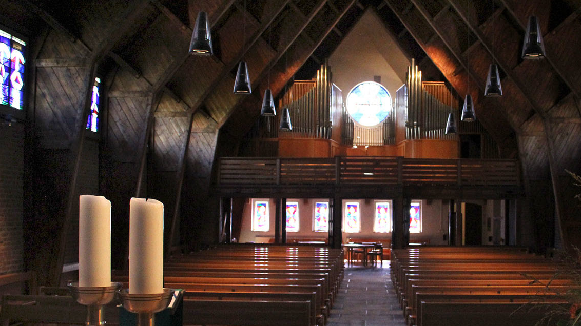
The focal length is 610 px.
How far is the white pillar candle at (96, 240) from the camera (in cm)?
165.4
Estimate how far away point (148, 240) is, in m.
1.48
